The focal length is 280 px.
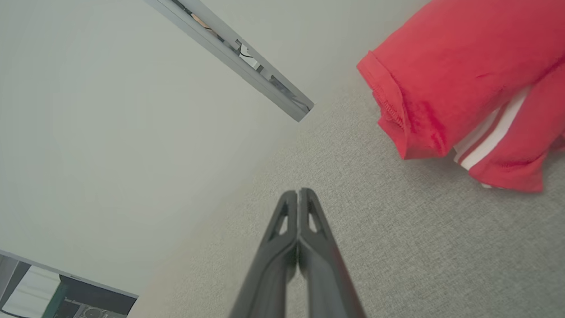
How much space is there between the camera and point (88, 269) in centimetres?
100.6

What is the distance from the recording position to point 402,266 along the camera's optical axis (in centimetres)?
19.5

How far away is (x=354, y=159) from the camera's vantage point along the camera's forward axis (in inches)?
11.96

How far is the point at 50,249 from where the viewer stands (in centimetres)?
94.0

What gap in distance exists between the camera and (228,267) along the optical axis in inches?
15.08

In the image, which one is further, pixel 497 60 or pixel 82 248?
pixel 82 248

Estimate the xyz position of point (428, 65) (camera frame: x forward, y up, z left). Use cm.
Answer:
(21.2, 7.2, -11.3)

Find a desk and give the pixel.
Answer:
[87,144]

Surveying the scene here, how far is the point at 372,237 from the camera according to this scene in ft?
0.743

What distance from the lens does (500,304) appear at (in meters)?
0.141

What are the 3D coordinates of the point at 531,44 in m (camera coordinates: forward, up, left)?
(0.168, 0.073, -0.158)

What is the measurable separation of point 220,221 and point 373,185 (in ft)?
1.142

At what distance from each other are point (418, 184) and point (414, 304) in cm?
9.3

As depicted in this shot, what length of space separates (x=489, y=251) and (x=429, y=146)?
76mm

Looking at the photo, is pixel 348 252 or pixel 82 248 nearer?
pixel 348 252

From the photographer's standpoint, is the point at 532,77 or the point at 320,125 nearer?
the point at 532,77

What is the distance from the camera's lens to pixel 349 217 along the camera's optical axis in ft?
0.844

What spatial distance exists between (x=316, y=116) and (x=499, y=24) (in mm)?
286
